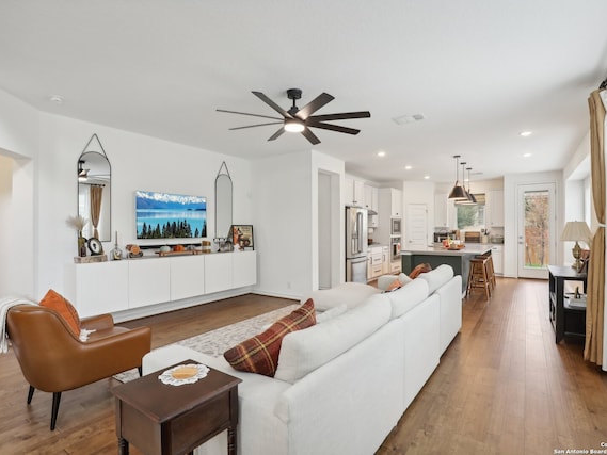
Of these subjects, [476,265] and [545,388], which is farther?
[476,265]

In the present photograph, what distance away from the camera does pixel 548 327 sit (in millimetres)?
4265

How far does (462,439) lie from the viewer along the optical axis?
202cm

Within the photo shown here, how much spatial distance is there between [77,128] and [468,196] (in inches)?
268

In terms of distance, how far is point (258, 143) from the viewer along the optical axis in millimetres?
5380

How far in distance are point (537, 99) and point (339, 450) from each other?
3951mm

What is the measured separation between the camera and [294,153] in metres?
6.01

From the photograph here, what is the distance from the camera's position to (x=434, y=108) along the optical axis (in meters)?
3.85

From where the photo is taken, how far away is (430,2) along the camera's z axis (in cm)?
207

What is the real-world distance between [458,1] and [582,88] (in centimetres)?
224

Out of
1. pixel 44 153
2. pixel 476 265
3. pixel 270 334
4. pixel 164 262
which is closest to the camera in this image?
pixel 270 334

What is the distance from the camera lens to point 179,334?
13.5 ft

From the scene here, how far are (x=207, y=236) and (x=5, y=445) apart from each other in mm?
4015

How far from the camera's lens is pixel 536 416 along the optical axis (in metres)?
2.27

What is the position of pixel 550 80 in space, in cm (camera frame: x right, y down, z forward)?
(233, -139, 313)

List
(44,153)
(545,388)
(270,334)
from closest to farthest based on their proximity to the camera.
(270,334)
(545,388)
(44,153)

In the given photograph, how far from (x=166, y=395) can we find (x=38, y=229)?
12.5 ft

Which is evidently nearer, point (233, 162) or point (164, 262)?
point (164, 262)

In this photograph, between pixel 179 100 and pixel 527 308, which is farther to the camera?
pixel 527 308

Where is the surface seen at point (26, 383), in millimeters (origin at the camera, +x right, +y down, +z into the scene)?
(-2368, 1329, 2839)

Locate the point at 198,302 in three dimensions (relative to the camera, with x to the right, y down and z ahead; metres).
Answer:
(-1.79, 1.28, 5.69)

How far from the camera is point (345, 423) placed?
153 cm

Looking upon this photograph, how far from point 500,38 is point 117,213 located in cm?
483
